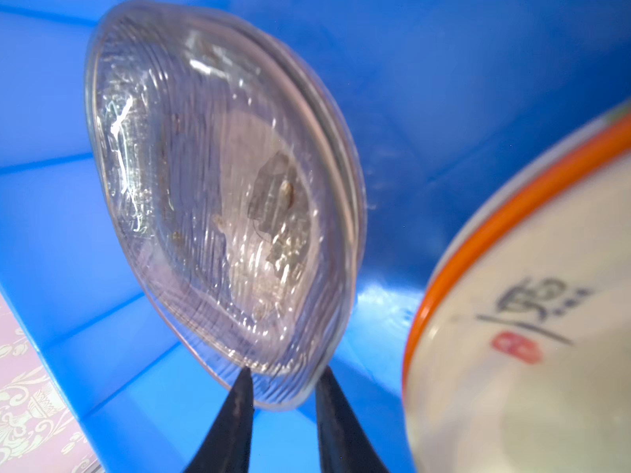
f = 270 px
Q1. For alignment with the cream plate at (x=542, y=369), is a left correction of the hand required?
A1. Nope

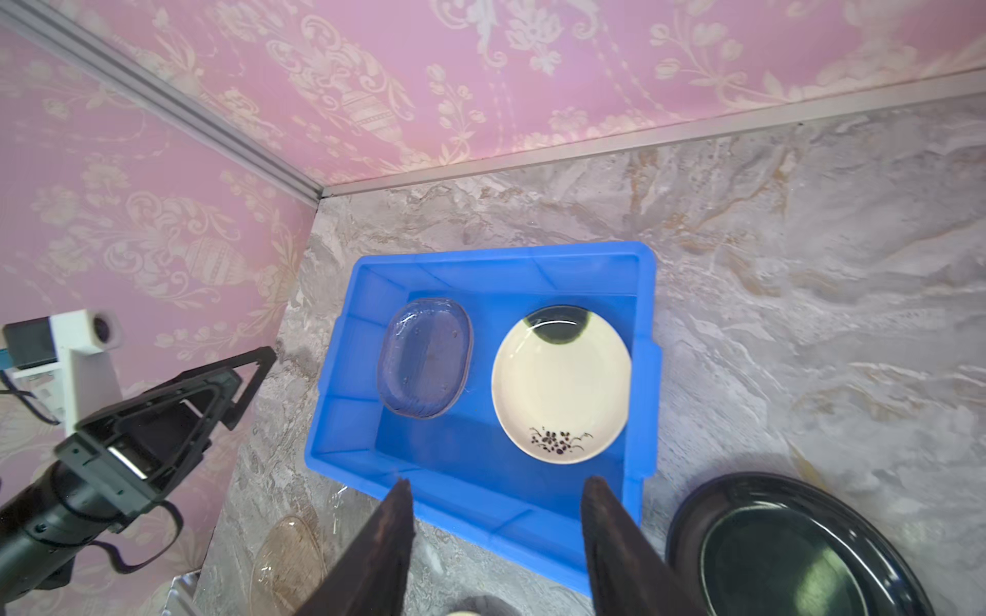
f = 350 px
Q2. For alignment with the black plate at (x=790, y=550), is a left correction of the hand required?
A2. Nope

